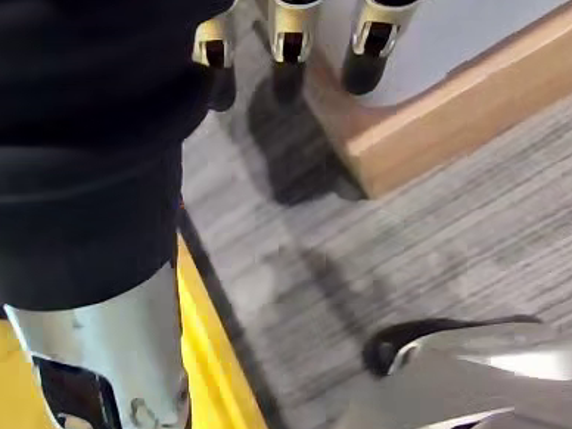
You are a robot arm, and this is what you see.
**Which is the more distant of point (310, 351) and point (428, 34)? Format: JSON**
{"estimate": "point (310, 351)"}

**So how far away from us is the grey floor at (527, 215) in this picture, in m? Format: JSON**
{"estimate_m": 0.579}

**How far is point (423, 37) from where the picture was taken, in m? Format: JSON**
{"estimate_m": 0.353}

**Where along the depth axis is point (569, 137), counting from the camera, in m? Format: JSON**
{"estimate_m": 0.583}

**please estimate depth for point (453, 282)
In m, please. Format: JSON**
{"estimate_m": 0.588}

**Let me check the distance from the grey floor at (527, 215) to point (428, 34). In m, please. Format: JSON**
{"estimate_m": 0.317}

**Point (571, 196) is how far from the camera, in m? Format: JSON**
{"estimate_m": 0.571}

